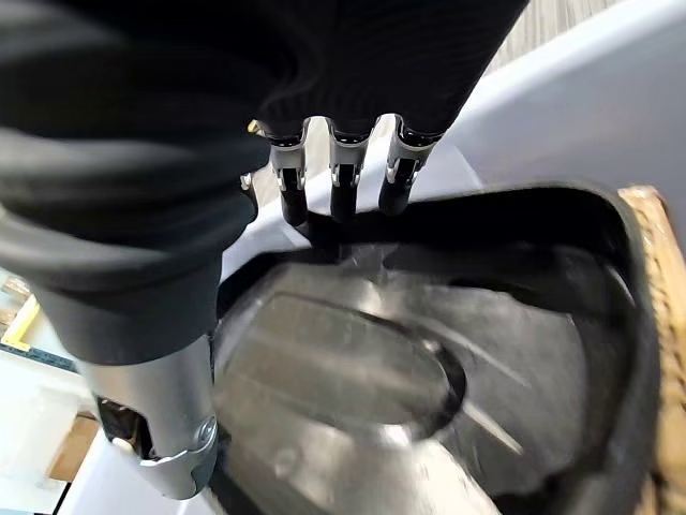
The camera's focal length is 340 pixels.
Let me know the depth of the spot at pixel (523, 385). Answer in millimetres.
I'd say 135 millimetres.
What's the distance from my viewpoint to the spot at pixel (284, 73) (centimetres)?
I'd estimate 5.7 centimetres.
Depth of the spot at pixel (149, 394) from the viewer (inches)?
Roughly 2.9 inches from the viewpoint.
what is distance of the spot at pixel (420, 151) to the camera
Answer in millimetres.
132 millimetres or so.
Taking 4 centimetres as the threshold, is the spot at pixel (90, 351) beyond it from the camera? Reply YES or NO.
YES.
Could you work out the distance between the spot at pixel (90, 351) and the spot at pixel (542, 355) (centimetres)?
Somewhere around 15.2 centimetres.
